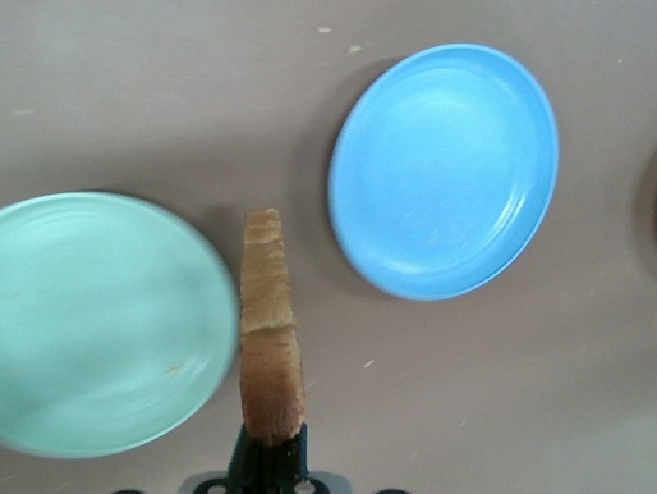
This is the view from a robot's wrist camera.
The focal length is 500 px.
Which is nearer in depth, the green plate near <70, 323> or the blue plate near <442, 169>?
=> the green plate
How much more distant from the viewpoint is point <523, 128> than the bread near <267, 337>?
=> 277 millimetres
